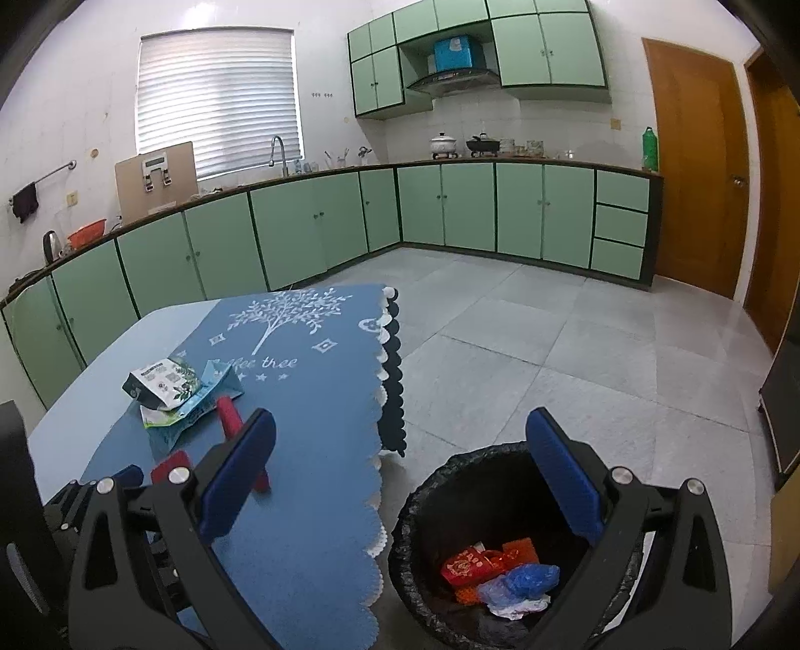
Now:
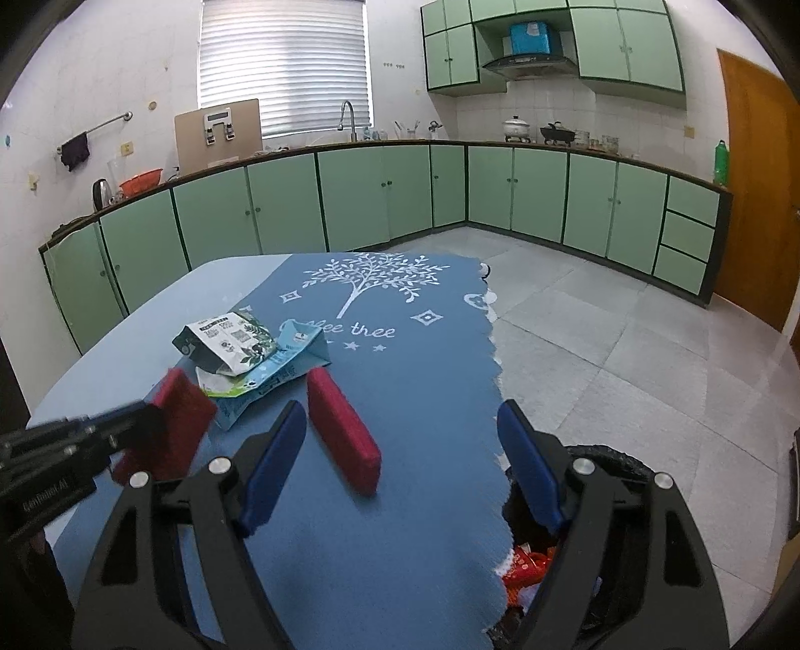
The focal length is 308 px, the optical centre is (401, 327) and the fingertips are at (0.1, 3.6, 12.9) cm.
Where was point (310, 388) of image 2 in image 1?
[221, 415]
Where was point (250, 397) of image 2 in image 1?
[182, 426]
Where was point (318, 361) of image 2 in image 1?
[233, 392]
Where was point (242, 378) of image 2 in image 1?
[176, 411]
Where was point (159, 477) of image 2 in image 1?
[124, 484]
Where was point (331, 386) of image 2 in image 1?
[233, 412]
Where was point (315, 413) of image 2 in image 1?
[226, 433]
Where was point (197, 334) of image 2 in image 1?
[139, 379]
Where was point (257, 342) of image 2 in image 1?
[185, 381]
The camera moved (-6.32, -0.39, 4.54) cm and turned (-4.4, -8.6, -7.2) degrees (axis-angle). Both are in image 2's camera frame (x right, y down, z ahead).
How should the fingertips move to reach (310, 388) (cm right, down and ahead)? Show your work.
Same point in image 1: (221, 415)
Lens distortion: too large to triangulate
Depth by eye ≈ 19.0 cm
Right of the camera ≈ -5.9 cm
Down from the camera ≈ 3.9 cm
Offset = (right, down, depth) − fingertips = (-5.9, 3.9, 19.0) − (0.1, 3.6, 12.9) = (-6.0, 0.3, 6.1) cm
Between the fingers? no
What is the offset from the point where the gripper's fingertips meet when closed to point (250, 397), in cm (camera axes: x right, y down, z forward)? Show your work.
Same point in image 1: (182, 426)
Lens distortion: too large to triangulate
Depth by eye ≈ 21.2 cm
Right of the camera ≈ -11.7 cm
Down from the camera ≈ 5.4 cm
Offset = (right, down, depth) − fingertips = (-11.7, 5.4, 21.2) − (0.1, 3.6, 12.9) = (-11.8, 1.8, 8.3) cm
Between the fingers? no
